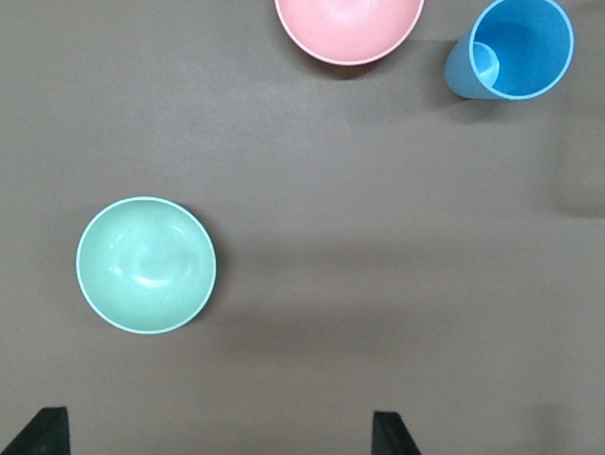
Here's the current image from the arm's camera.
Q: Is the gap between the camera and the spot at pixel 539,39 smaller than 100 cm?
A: yes
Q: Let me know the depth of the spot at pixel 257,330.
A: 55.5 cm
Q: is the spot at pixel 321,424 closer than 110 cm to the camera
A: yes
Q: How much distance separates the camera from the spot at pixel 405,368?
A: 56.8 cm
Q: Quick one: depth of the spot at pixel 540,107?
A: 53.9 cm
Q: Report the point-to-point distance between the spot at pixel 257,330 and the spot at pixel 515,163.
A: 31.8 cm
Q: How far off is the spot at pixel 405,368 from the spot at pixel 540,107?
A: 30.4 cm
